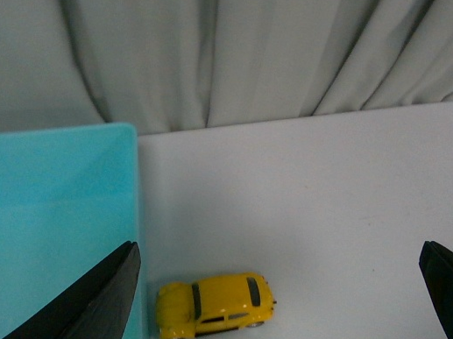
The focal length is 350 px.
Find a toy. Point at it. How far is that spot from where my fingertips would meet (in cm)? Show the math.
Where the fingertips would meet: pixel (274, 244), depth ~ 10.2 cm
Toy: pixel (221, 303), depth ~ 28.9 cm
Ahead = object depth - fingertip depth = 28.9 - 10.2 = 18.7 cm
Right of the fingertips ~ -2.7 cm
Down from the fingertips ~ 8.9 cm
Distance = sqrt(ahead**2 + right**2 + down**2) = sqrt(18.7**2 + (-2.7)**2 + 8.9**2) = 20.9 cm
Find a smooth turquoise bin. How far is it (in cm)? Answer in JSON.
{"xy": [52, 195], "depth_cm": 36.0}
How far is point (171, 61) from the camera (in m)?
0.363
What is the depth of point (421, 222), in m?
0.413
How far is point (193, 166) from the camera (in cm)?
42.3
